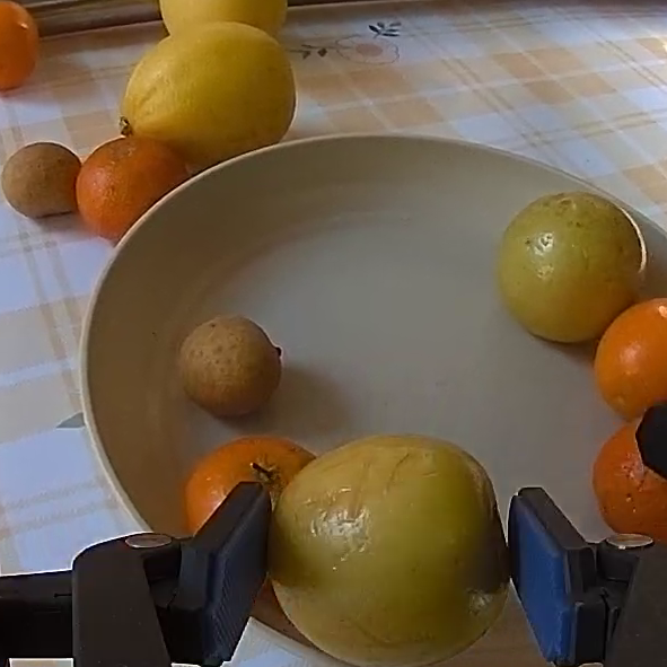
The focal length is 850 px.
Question: Reading the picture like a line of English text, which of the small brown fruit at (228, 361) or the small orange at (660, 347) would you reach first? Answer in JSON.
Answer: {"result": "the small brown fruit"}

Question: Suppose the small orange at (660, 347) gets flicked horizontally so it leaves the picture as soon as possible. Does it go left or right? Answer in JSON.
Answer: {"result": "right"}

Question: Which image half, left or right, should the arm drop a lid in so it is on the other side from the small brown fruit at (228, 361)? Answer in JSON.
Answer: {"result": "right"}

